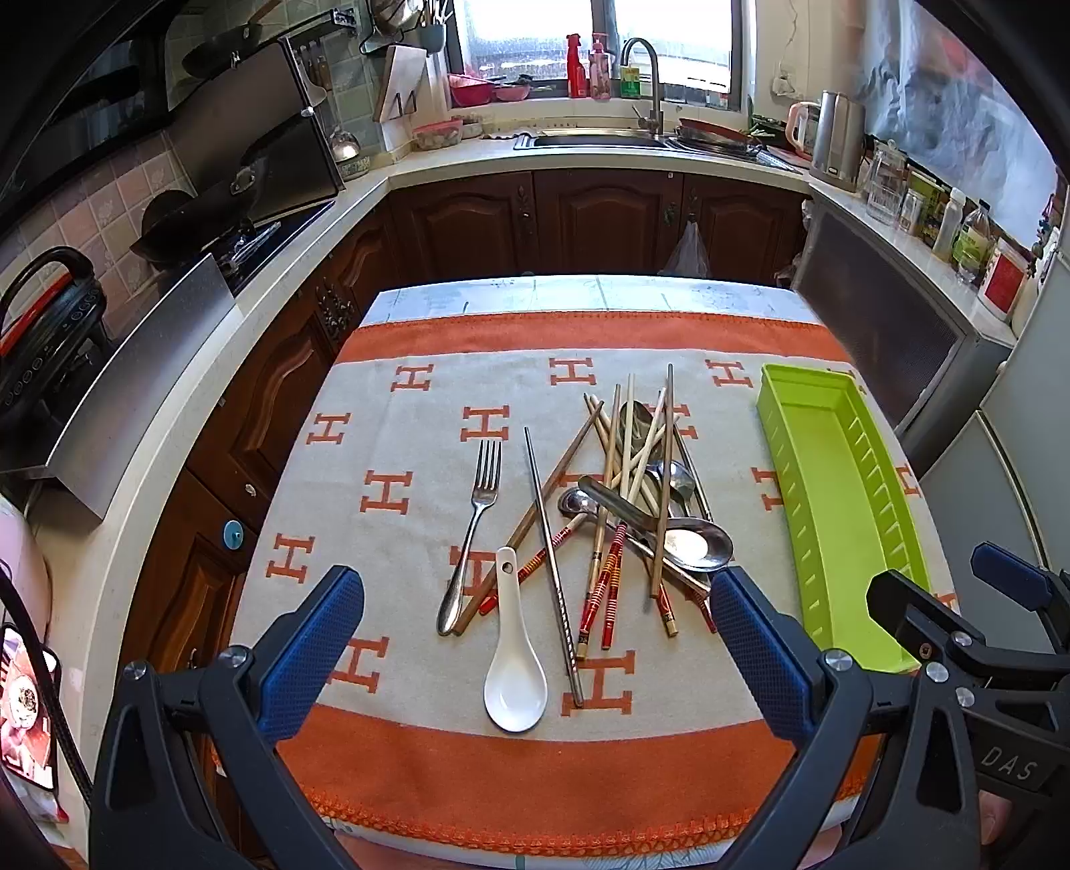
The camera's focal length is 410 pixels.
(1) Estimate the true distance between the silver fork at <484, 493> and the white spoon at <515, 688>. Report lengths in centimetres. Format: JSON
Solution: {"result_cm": 16.0}
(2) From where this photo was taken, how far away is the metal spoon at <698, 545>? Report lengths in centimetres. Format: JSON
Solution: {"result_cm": 28.0}
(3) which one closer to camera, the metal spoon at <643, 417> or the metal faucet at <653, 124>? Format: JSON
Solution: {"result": "metal spoon"}
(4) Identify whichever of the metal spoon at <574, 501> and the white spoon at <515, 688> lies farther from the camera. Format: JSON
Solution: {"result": "metal spoon"}
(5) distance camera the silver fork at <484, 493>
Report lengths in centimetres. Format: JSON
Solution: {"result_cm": 34.1}
